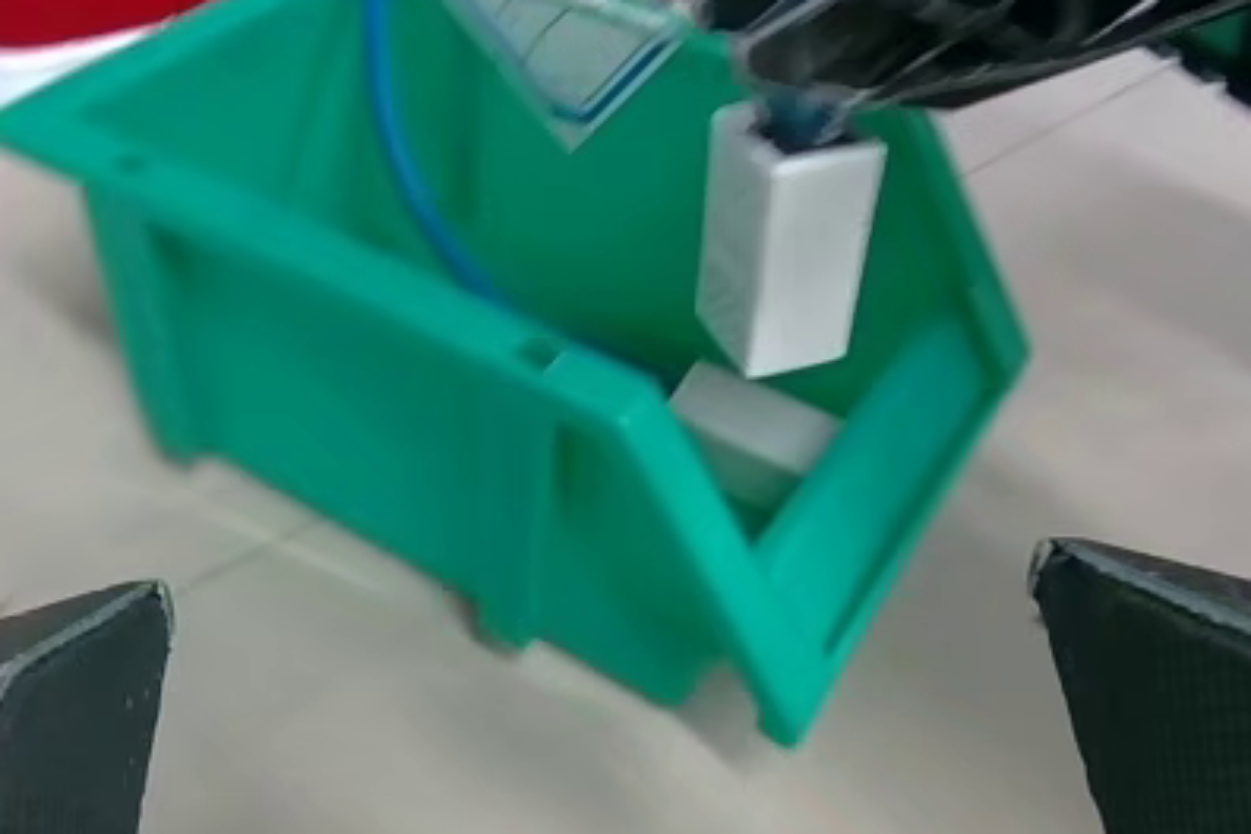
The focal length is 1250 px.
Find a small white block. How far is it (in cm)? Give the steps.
Pixel: (785, 216)
Endpoints: (705, 237), (865, 251)
Span in the image = √((865 − 705)² + (251 − 237)²) = 161 px
True span ≈ 2.4 cm
Depth = focal length × true span / span in the image = 1250 × 2.4 / 161 = 18.6 cm
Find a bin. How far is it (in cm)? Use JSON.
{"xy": [497, 443], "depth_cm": 20.9}
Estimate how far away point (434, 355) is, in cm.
19.9
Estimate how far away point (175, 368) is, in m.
0.26
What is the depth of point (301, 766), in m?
0.23
